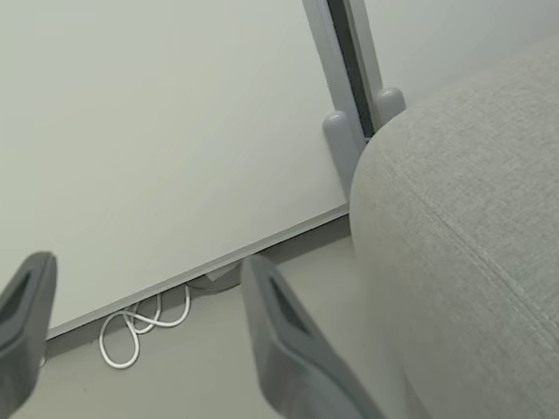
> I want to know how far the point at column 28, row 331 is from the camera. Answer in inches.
2.9 in
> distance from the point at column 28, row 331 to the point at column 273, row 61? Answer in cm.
65.8 cm
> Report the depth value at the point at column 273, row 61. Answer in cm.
68.9 cm
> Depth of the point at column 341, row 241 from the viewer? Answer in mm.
886 mm
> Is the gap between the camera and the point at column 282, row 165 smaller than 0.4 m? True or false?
false
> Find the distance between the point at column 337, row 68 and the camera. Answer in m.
0.724 m
